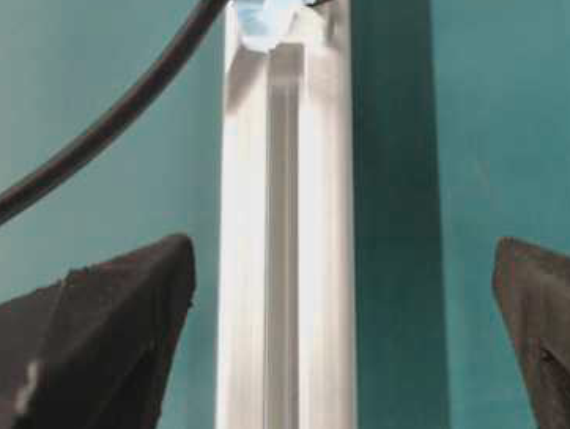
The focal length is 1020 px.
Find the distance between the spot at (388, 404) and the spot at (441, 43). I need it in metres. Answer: I get 0.093 m.
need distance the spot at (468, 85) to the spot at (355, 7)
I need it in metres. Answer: Best guess: 0.037 m.
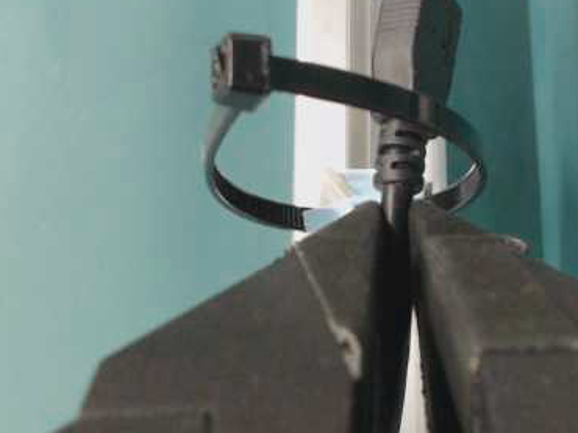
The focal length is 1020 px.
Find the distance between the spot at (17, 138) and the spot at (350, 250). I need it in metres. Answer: I get 0.136 m.
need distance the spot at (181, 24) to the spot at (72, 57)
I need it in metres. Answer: Best guess: 0.026 m.
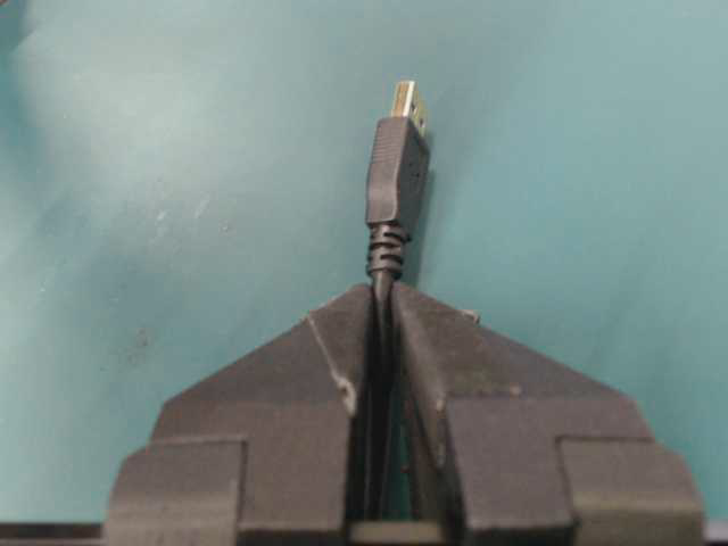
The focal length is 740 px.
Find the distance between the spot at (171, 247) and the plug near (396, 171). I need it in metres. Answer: I get 0.050 m.
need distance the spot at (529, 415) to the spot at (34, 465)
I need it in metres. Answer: Best guess: 0.101 m.
